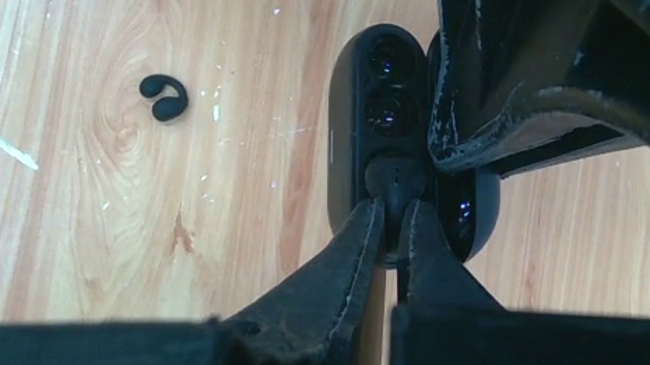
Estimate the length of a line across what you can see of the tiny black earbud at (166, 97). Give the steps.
Actual span ~ 2.6 cm
Endpoints: (154, 74), (176, 116)
Span in pixels = sqrt((176 - 154)**2 + (116 - 74)**2) = 47 px
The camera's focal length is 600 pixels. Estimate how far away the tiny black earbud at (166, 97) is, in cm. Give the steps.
Depth = focal length * actual span / span in pixels = 600 * 2.6 / 47 = 33.2 cm
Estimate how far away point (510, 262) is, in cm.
42.3
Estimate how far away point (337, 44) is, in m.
0.375
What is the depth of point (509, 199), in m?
0.421
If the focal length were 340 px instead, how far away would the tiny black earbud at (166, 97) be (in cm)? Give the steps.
Depth = focal length * actual span / span in pixels = 340 * 2.6 / 47 = 18.8 cm
